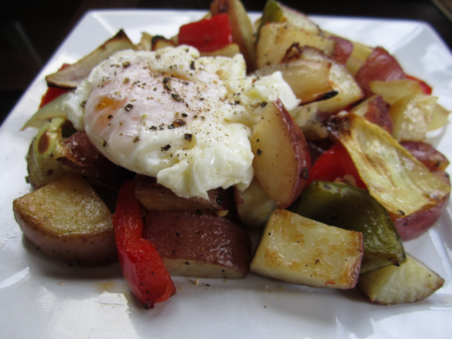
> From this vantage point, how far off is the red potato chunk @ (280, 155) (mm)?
Depth: 148 millimeters.
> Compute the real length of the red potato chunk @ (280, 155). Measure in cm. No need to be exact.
That's around 4 centimeters.
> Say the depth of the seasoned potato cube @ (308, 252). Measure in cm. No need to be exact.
Roughly 14 centimeters from the viewpoint.
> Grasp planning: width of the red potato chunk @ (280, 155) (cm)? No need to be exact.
2 centimeters wide.
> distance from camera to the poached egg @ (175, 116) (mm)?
151 millimeters from the camera.
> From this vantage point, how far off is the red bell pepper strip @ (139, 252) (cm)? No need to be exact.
14 centimeters.
